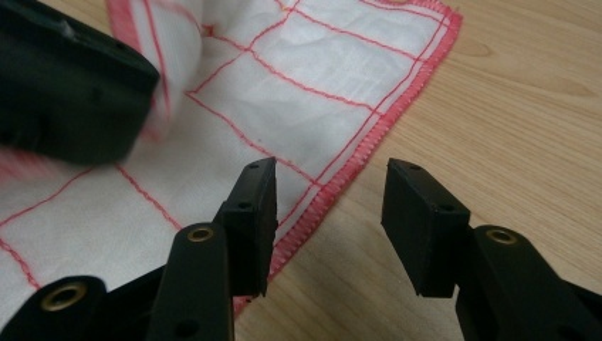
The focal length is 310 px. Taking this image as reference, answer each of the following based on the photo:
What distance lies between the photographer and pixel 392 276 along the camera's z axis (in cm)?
11.1

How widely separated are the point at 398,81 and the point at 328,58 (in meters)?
0.039

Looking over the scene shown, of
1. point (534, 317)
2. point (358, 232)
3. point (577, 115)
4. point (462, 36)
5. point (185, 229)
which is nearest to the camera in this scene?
point (534, 317)

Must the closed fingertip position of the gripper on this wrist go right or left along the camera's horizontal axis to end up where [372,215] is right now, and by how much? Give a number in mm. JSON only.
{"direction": "right", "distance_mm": 20}

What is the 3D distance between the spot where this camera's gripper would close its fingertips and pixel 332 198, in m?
0.015

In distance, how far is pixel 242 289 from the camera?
0.247ft

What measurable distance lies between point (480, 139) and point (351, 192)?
6.6cm

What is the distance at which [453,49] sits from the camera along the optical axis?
169 mm

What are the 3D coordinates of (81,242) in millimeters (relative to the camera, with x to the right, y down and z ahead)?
(-85, 28, 119)

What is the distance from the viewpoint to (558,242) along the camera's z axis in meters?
0.116

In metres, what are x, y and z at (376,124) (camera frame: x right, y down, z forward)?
(0.036, -0.021, 0.144)

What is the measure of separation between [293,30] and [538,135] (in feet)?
0.445

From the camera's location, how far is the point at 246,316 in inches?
4.15

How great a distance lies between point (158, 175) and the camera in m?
0.133

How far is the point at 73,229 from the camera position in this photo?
0.121 meters

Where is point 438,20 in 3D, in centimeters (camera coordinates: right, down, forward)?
(8.1, -8.8, 18.0)

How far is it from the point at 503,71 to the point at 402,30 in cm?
5.8

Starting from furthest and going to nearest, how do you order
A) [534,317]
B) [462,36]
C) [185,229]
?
[462,36] → [185,229] → [534,317]

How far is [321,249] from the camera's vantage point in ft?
0.382

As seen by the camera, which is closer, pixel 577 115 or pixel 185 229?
pixel 185 229

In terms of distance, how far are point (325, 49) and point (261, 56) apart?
35mm

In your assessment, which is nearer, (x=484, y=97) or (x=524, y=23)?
(x=484, y=97)

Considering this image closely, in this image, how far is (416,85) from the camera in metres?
0.156

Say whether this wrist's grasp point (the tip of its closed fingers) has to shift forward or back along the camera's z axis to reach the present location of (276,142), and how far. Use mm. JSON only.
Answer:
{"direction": "forward", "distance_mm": 27}

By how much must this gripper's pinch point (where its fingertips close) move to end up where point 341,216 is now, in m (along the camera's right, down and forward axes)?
(0.007, 0.012, 0.010)

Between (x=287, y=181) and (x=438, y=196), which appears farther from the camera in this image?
(x=287, y=181)

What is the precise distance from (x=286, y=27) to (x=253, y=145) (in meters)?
0.083
